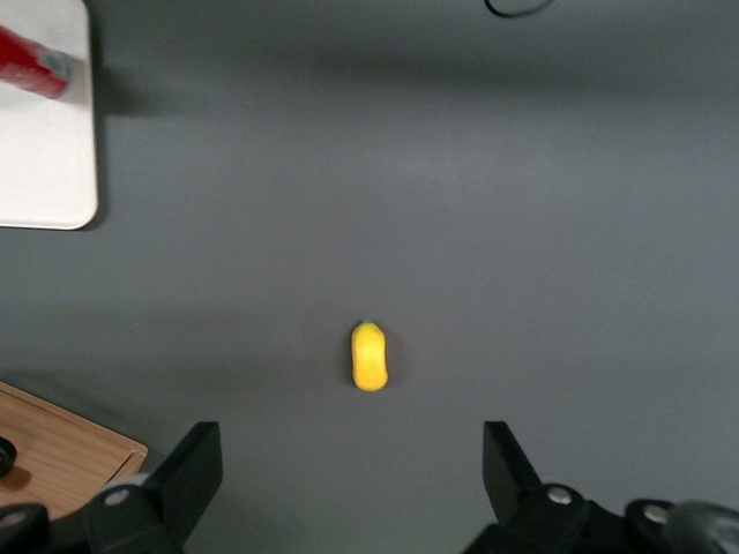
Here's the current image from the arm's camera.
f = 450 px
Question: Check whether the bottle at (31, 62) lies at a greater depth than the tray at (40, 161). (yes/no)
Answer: no

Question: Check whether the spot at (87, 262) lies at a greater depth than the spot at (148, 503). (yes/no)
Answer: yes

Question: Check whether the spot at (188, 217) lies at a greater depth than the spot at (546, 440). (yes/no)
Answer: no

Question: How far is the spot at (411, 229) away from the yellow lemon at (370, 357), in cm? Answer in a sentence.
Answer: From the spot at (411, 229) to the yellow lemon at (370, 357) it is 16.6 cm.

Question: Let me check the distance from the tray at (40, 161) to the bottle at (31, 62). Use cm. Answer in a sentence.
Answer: distance from the tray at (40, 161) to the bottle at (31, 62) is roughly 11.6 cm

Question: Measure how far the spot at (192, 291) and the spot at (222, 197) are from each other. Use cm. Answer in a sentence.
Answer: The spot at (192, 291) and the spot at (222, 197) are 12.3 cm apart.

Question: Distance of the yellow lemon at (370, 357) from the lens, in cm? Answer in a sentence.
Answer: The distance between the lens and the yellow lemon at (370, 357) is 53.4 cm.

